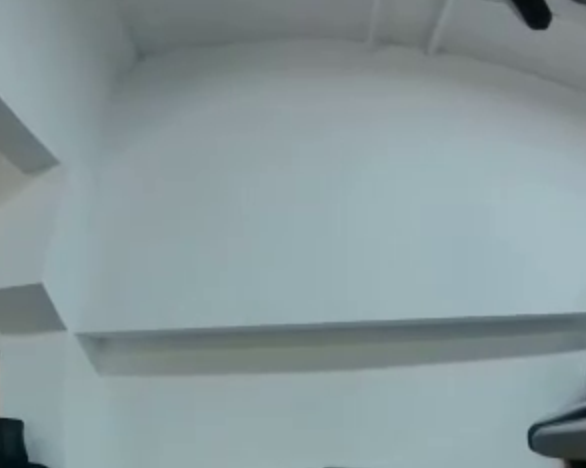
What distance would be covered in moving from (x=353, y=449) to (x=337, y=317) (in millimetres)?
488

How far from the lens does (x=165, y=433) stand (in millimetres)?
930

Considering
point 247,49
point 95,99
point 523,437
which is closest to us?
point 523,437

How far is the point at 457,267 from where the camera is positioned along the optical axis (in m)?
1.02

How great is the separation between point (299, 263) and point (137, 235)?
25.48 inches

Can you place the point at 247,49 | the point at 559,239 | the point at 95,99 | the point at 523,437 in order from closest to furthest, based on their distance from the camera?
the point at 523,437
the point at 559,239
the point at 95,99
the point at 247,49

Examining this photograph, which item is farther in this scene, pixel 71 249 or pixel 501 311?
pixel 71 249

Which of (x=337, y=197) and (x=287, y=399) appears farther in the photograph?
(x=337, y=197)

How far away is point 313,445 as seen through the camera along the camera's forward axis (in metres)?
0.88

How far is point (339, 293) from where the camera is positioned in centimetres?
99.1

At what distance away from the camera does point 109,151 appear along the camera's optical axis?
140.5 cm

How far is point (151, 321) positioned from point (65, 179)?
68.6cm

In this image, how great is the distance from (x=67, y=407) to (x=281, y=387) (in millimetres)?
802

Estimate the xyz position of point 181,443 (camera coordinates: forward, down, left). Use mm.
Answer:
(909, 739, 440)

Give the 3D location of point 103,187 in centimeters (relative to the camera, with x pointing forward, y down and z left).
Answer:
(129.7, -24.4, 83.8)

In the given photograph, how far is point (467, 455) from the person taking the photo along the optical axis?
0.80 meters

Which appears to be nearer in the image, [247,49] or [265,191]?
[265,191]

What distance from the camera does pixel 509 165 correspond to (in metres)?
1.27

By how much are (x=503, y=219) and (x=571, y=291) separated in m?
0.42

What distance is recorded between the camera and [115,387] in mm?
1027

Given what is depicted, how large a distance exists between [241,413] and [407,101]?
158.8 centimetres

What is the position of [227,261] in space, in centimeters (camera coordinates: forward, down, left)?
(107.3, 9.0, 23.3)

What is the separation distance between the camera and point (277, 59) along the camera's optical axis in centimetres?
165.6
